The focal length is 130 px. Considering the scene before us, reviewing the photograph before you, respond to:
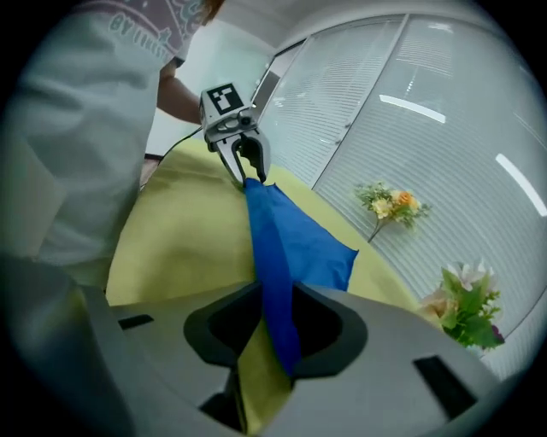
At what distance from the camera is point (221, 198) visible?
20.6 cm

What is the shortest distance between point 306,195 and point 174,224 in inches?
17.36

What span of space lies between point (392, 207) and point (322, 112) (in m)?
0.67

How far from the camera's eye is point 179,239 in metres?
0.11

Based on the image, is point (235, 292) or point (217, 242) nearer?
point (235, 292)

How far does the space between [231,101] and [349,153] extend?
538 mm

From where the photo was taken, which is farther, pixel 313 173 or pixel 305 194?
pixel 313 173

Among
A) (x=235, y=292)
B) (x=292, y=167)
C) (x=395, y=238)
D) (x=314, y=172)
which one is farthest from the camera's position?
(x=292, y=167)

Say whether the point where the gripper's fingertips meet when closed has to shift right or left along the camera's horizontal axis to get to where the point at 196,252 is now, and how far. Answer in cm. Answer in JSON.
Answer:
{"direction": "left", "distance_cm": 7.0}

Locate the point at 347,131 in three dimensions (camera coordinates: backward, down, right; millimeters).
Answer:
(-497, -407, 339)

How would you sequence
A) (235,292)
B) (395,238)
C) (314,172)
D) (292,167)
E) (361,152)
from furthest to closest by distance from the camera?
1. (292,167)
2. (314,172)
3. (361,152)
4. (395,238)
5. (235,292)

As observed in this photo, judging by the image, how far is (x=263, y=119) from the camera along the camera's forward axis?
1.18 metres

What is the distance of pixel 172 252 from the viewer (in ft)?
0.32

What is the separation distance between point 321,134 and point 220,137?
0.63m

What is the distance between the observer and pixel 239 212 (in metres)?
0.20

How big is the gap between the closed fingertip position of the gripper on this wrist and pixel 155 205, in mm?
155

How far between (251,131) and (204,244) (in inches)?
8.99

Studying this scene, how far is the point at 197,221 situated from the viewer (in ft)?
0.46

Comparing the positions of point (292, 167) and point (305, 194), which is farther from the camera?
point (292, 167)

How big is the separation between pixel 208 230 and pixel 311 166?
666mm

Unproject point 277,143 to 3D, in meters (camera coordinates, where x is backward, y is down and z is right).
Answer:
(-0.952, -0.587, 0.012)

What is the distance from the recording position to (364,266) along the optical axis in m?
0.25

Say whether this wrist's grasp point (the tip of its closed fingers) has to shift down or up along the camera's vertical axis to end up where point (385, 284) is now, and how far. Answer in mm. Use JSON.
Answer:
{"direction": "down", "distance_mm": 111}

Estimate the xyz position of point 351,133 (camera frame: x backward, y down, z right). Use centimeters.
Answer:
(-49.1, -39.2, 35.6)

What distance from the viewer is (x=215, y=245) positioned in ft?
0.42

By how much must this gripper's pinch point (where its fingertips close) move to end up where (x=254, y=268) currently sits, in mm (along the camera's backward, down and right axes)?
(-28, 4, -17)

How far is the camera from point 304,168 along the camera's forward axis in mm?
711
